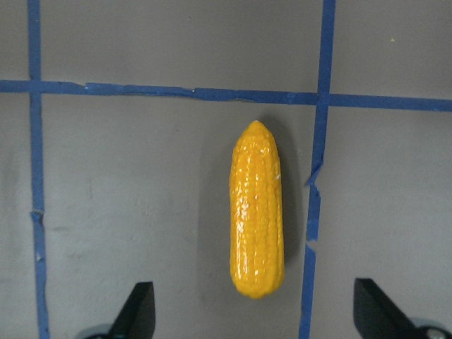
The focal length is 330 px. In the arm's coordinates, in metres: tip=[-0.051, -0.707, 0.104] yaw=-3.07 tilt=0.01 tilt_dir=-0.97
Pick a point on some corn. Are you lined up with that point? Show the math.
Corn: pixel (256, 263)
Going straight down, the gripper lands at: (245, 244)
Offset right in the image ~ 0.007 m
Offset up in the image ~ -0.013 m
Image right, in the arm's axes = (cos(yaw), sin(yaw)) = (cos(-3.07), sin(-3.07)) = (-0.997, -0.072)
Image up, in the arm's axes = (-sin(yaw), cos(yaw)) = (0.072, -0.997)
Move = offset right * image right + offset up * image up = 0.007 * (-0.997, -0.072) + (-0.013) * (0.072, -0.997) = (-0.008, 0.012) m
New position = tip + move = (-0.051, -0.707) + (-0.008, 0.012) = (-0.059, -0.695) m
Distance to move = sqrt((-0.008)**2 + 0.012**2) = 0.014 m
Lined up (within 0.02 m)? 0.014 < 0.02, so yes
